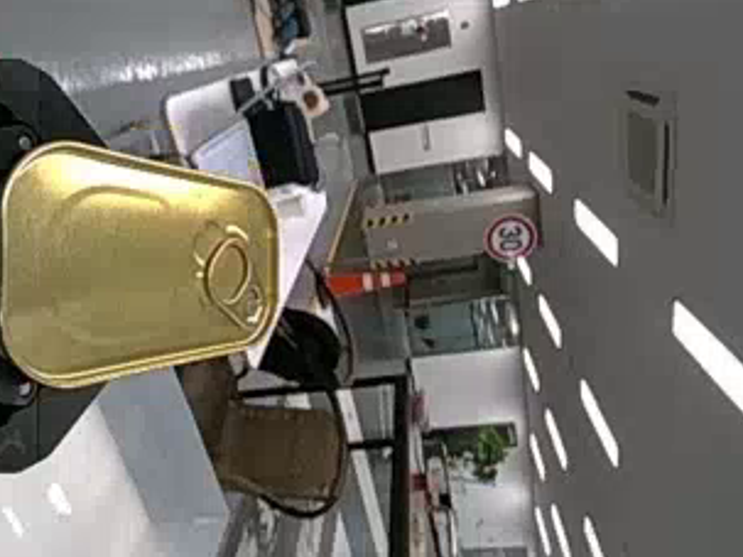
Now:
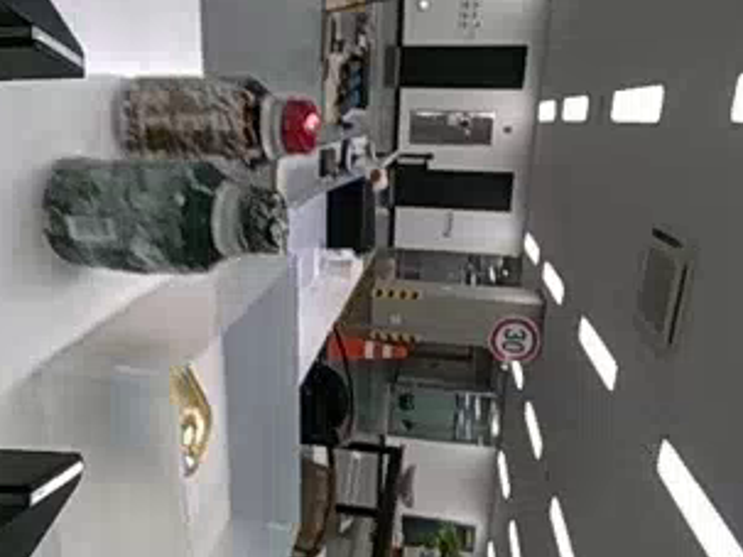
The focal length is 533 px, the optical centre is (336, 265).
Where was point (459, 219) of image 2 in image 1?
[435, 130]
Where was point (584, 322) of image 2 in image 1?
[578, 204]
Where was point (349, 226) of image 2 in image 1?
[284, 159]
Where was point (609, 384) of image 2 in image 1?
[612, 258]
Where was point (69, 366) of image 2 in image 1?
out of view
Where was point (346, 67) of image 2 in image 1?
out of view
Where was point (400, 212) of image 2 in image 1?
[375, 136]
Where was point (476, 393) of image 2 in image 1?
[490, 298]
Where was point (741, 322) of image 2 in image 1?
[733, 165]
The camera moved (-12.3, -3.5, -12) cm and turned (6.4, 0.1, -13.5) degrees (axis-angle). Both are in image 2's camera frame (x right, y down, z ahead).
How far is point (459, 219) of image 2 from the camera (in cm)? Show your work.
In image 1: (435, 130)
Lens distortion: small
With the camera's turn undone = (435, 130) rotated by (-6.4, -0.1, 13.5) degrees = (453, 217)
Shift in x = 453 - 459 = -6 px, too small to triangulate
Depth ≈ 917.5 cm
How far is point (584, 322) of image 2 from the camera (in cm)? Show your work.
In image 1: (578, 204)
Lens distortion: small
With the camera's turn undone = (578, 204) rotated by (-6.4, -0.1, 13.5) degrees = (577, 321)
Shift in x = 577 - 584 = -7 px, too small to triangulate
Depth ≈ 550.6 cm
